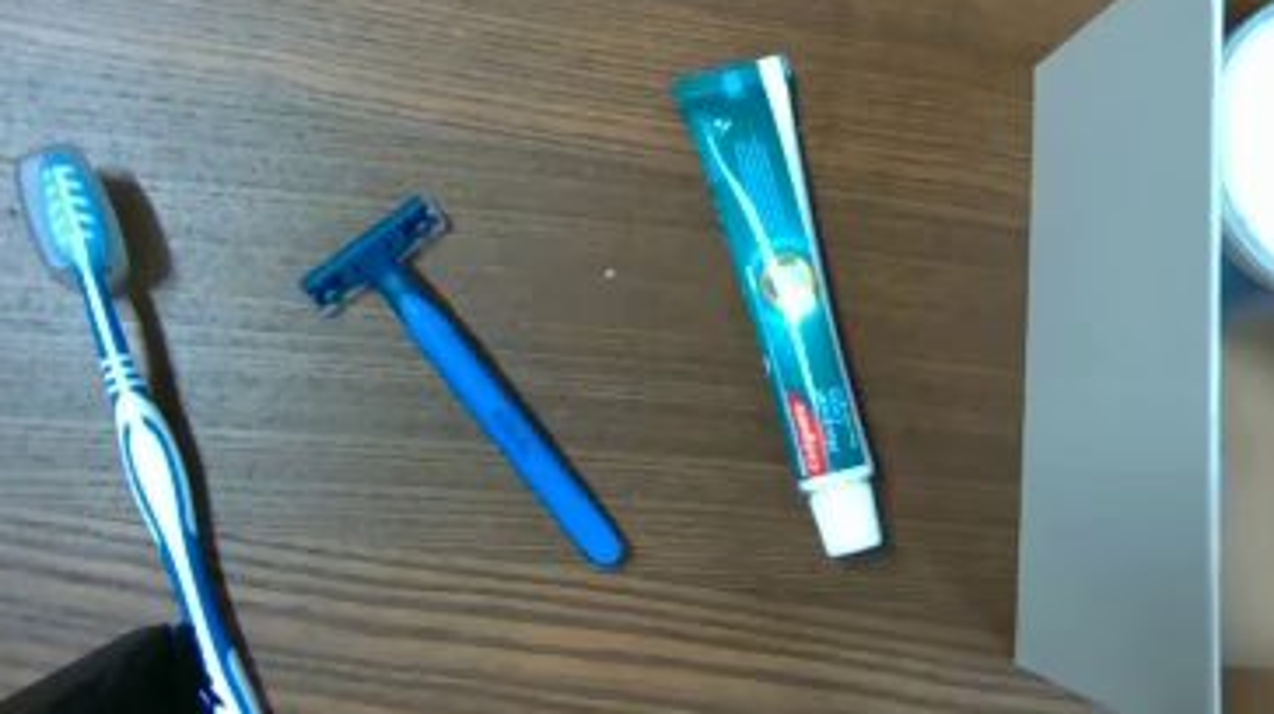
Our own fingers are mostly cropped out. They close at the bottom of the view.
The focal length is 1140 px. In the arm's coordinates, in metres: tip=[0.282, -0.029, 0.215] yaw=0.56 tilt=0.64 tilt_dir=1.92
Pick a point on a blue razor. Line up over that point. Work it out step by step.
Blue razor: at (372, 260)
Spot straight below the gripper: (627, 536)
Error right in the image ≈ -0.071 m
Error up in the image ≈ 0.073 m
Image right, in the arm's axes = (cos(yaw), sin(yaw)) = (cos(0.56), sin(0.56)) = (0.847, 0.531)
Image up, in the arm's axes = (-sin(yaw), cos(yaw)) = (-0.531, 0.847)
Move = error right × image right + error up × image up = -0.071 × (0.847, 0.531) + 0.073 × (-0.531, 0.847) = (-0.099, 0.024) m
New position = tip + move = (0.282, -0.029) + (-0.099, 0.024) = (0.183, -0.005) m
Length of the move = √((-0.099)² + 0.024²) = 0.102 m
Lined up before the move (within 0.02 m)? 0.102 ≥ 0.02, so no
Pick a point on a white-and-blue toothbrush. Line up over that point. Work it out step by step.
White-and-blue toothbrush: at (68, 208)
Spot straight below the gripper: (627, 536)
Error right in the image ≈ -0.145 m
Error up in the image ≈ 0.081 m
Image right, in the arm's axes = (cos(yaw), sin(yaw)) = (cos(0.56), sin(0.56)) = (0.847, 0.531)
Image up, in the arm's axes = (-sin(yaw), cos(yaw)) = (-0.531, 0.847)
Move = error right × image right + error up × image up = -0.145 × (0.847, 0.531) + 0.081 × (-0.531, 0.847) = (-0.166, -0.008) m
New position = tip + move = (0.282, -0.029) + (-0.166, -0.008) = (0.116, -0.037) m
Length of the move = √((-0.166)² + (-0.008)²) = 0.166 m
Lined up before the move (within 0.02 m)? 0.166 ≥ 0.02, so no
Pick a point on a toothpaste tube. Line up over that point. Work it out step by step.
Toothpaste tube: at (736, 103)
Spot straight below the gripper: (627, 536)
Error right in the image ≈ 0.027 m
Error up in the image ≈ 0.125 m
Image right, in the arm's axes = (cos(yaw), sin(yaw)) = (cos(0.56), sin(0.56)) = (0.847, 0.531)
Image up, in the arm's axes = (-sin(yaw), cos(yaw)) = (-0.531, 0.847)
Move = error right × image right + error up × image up = 0.027 × (0.847, 0.531) + 0.125 × (-0.531, 0.847) = (-0.044, 0.120) m
New position = tip + move = (0.282, -0.029) + (-0.044, 0.120) = (0.238, 0.091) m
Length of the move = √((-0.044)² + 0.120²) = 0.128 m
Lined up before the move (within 0.02 m)? 0.128 ≥ 0.02, so no
